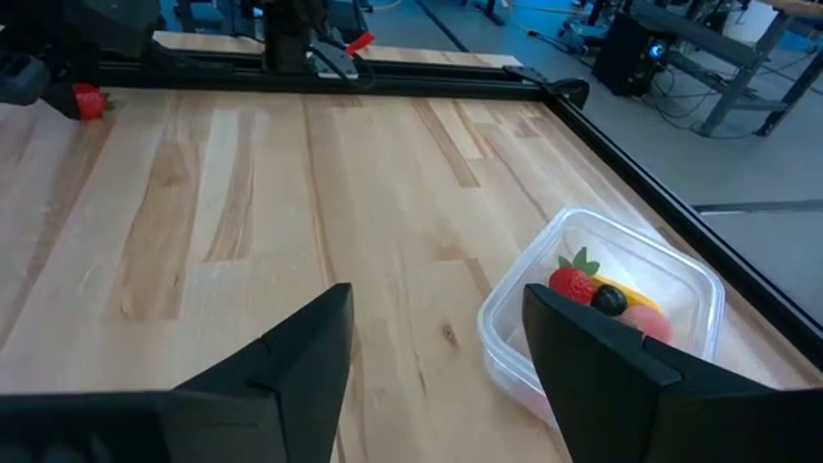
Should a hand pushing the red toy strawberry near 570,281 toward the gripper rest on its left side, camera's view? No
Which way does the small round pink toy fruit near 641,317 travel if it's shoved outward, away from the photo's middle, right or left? Right
